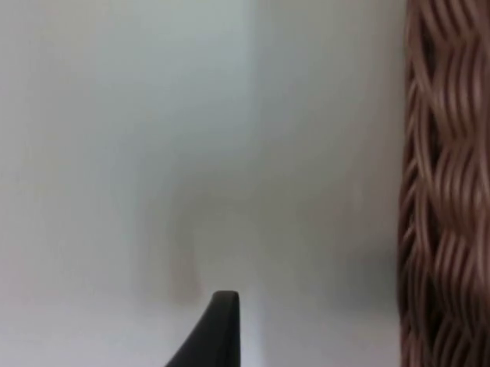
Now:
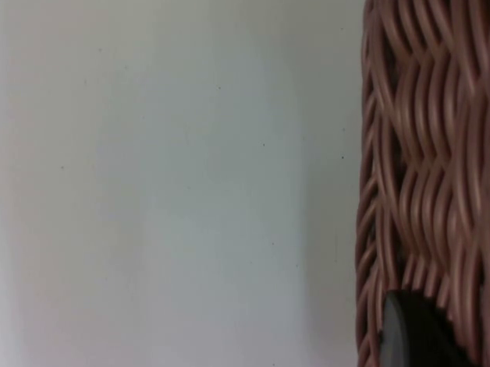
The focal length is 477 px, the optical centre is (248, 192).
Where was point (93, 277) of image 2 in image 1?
out of view
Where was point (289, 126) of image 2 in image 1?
out of view
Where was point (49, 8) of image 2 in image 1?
out of view
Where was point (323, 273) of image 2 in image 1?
out of view
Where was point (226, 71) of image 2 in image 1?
out of view
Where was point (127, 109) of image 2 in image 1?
out of view
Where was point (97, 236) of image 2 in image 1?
out of view
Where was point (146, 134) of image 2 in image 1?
out of view
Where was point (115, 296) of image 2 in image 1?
out of view
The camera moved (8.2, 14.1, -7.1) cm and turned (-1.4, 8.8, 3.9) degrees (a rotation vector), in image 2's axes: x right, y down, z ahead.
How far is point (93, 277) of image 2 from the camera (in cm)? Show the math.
Match in image 1: out of view, so can't triangulate
Estimated depth ≈ 23.9 cm
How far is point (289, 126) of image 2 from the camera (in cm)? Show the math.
Match in image 1: out of view, so can't triangulate
Estimated depth ≈ 28.0 cm
